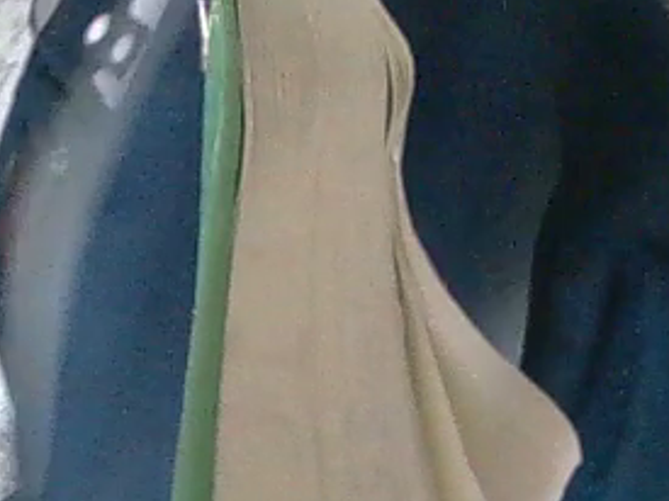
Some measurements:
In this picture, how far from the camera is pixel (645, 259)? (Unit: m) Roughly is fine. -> approximately 0.25 meters
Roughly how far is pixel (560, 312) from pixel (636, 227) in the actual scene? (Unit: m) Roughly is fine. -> approximately 0.03 meters
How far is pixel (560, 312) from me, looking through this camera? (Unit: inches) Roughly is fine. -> approximately 10 inches
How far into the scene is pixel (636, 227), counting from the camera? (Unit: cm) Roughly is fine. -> approximately 25 centimeters
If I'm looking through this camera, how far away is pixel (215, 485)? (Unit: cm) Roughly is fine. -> approximately 6 centimeters
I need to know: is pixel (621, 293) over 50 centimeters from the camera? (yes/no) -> no
